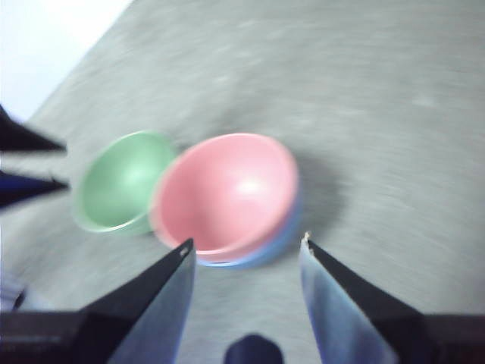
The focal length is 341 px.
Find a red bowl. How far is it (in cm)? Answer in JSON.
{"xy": [228, 192], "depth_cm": 41.4}
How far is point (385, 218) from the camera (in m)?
0.356
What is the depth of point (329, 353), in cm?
10.0
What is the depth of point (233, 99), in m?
0.545
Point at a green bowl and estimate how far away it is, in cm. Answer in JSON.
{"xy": [125, 180], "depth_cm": 50.1}
